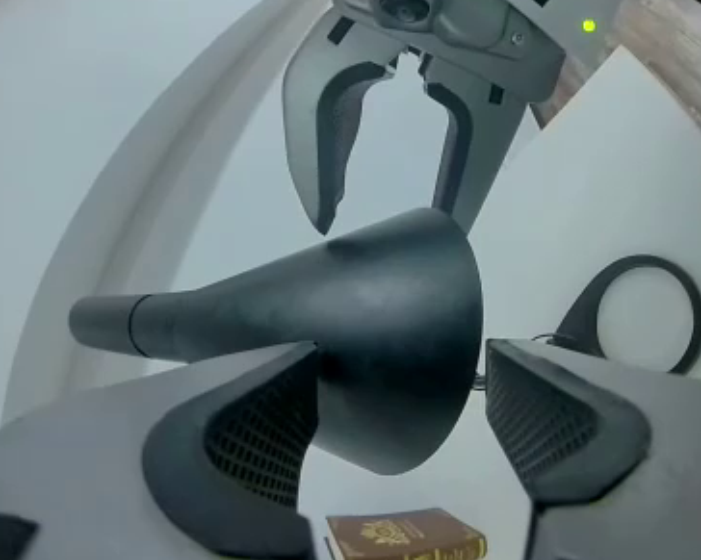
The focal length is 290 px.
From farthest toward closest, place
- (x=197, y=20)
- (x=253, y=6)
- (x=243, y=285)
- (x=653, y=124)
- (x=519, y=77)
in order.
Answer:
1. (x=253, y=6)
2. (x=197, y=20)
3. (x=653, y=124)
4. (x=243, y=285)
5. (x=519, y=77)

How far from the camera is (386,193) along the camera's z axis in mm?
738

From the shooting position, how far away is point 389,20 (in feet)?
0.25

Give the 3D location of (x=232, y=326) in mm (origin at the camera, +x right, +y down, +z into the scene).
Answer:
(-54, 22, 137)

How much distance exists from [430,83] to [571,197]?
1.080ft

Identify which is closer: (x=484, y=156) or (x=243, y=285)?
(x=484, y=156)

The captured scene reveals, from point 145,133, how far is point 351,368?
705 millimetres

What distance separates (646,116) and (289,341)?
1.365ft

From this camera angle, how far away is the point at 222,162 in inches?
26.99

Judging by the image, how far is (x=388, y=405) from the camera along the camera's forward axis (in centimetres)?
11.1

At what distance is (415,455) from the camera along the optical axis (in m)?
0.12

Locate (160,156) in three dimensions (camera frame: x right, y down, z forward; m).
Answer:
(-0.484, -0.274, 0.636)

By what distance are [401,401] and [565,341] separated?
28.8 cm

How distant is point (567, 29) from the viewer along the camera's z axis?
0.175 ft

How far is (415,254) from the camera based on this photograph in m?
0.11

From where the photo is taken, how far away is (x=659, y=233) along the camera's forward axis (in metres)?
0.19

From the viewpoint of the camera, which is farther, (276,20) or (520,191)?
(276,20)

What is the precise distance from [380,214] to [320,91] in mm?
632

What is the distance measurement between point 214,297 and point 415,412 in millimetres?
106

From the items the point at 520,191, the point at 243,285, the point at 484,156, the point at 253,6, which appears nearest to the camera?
the point at 484,156

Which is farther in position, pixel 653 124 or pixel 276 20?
pixel 276 20

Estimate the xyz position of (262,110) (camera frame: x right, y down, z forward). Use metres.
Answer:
(-0.282, -0.488, 0.770)

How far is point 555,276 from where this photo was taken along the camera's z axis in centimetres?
31.8
